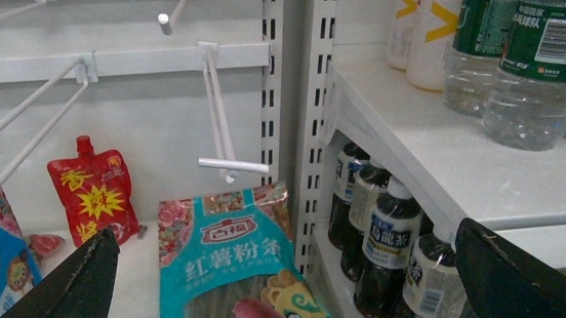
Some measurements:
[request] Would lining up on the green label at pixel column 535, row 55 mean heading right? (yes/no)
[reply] Yes
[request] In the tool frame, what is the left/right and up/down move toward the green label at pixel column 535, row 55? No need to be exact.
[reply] 21 cm to the right, 2 cm down
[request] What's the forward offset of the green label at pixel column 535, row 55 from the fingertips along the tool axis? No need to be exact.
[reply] Approximately 23 cm
